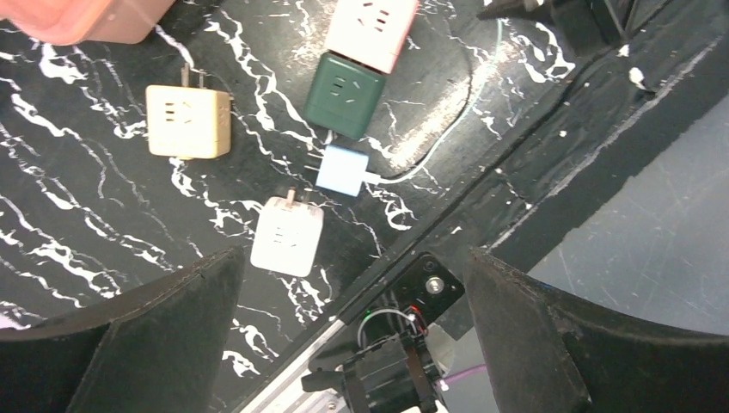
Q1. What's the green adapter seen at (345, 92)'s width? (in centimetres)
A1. Around 5.5 cm across.

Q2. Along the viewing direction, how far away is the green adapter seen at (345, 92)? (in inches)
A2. Around 12.0 in.

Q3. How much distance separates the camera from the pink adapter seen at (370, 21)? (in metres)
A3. Estimated at 0.290 m.

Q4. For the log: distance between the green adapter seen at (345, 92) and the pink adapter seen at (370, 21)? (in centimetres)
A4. Around 5.7 cm.

